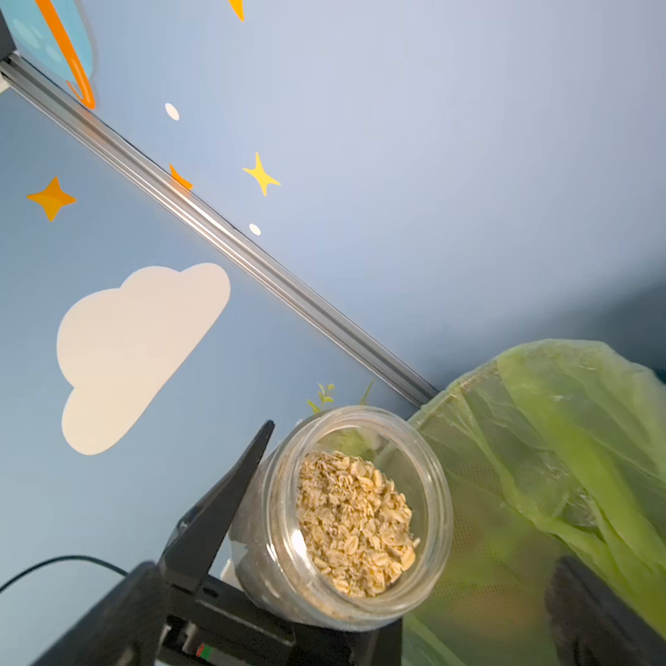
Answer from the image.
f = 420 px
Which way to the jar from the tool tip, left or right?
A) left
B) right
A
How far does the arm still need to advance before the fingertips are even with the jar?
A) 2.9 inches
B) 1.6 inches
B
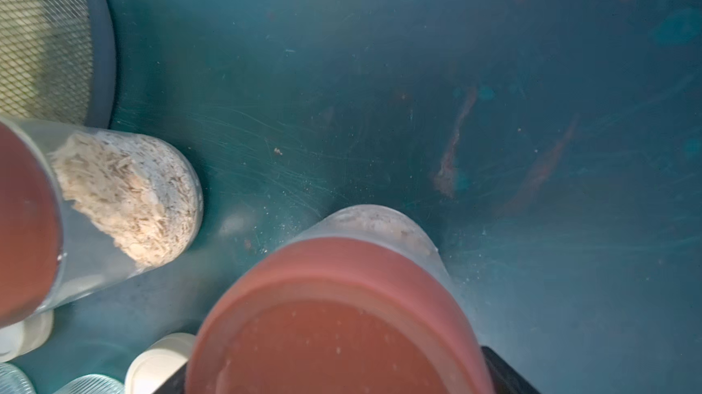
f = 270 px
Which way to the lid seen at (x=155, y=365) from the tool tip, left or right?
A) right
B) left
B
How far does the arm still need to advance before the fingertips are even with the jar seen at (x=76, y=205)?
A) 3.2 inches
B) 1.5 inches
B
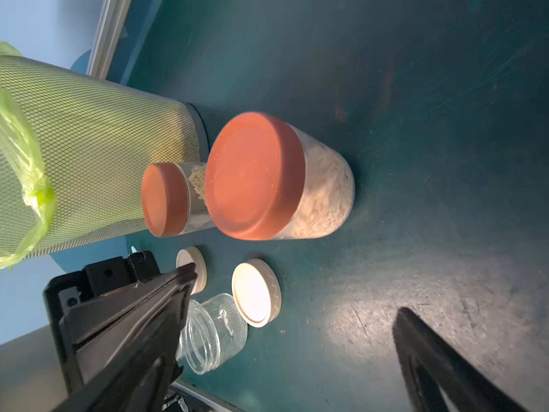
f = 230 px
Which way to the lid seen at (x=256, y=165) from the tool tip, left or right?
A) left
B) right
A
How far does the arm still need to advance before the fingertips are even with the jar seen at (x=278, y=182)?
A) 2.5 inches
B) 4.2 inches
C) 7.1 inches
A
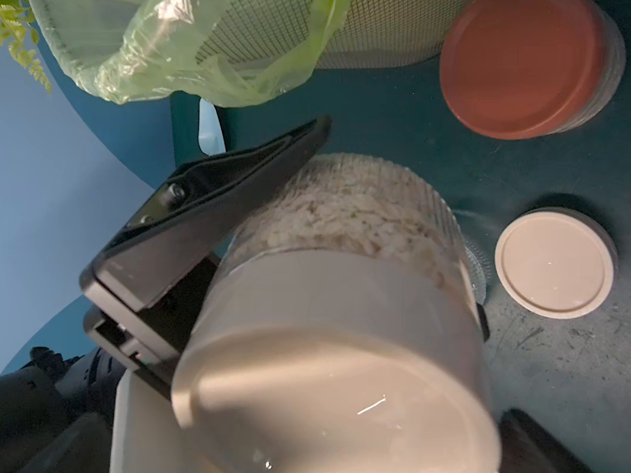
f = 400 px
Which way to the beige lid seen at (x=555, y=256) from the tool tip, left or right?
A) left
B) right
B
How far does the arm still need to advance before the fingertips are even with the beige lid seen at (x=555, y=256)?
A) 12.9 inches
B) 8.0 inches
B
